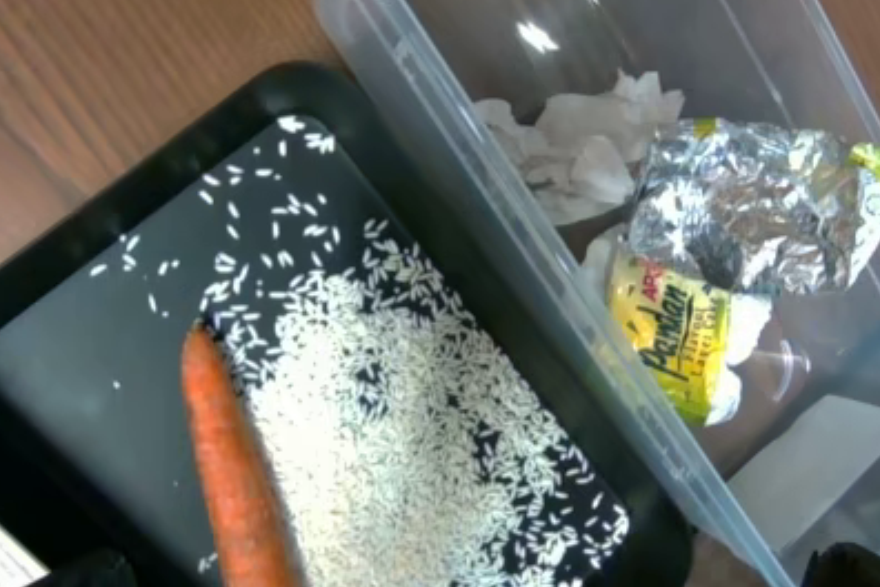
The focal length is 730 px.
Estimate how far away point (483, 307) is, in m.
0.316
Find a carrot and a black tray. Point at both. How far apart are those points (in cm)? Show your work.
Carrot: at (243, 505), depth ~ 27.2 cm
Black tray: at (45, 474), depth ~ 27.1 cm
Difference in the image plane ~ 7.6 cm
Depth difference = 27.2 - 27.1 = 0.1 cm
Total distance = sqrt(difference in the image plane**2 + depth difference**2) = sqrt(7.6**2 + 0.1**2) = 7.6 cm
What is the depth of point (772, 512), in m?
0.323
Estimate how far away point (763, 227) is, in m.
0.271
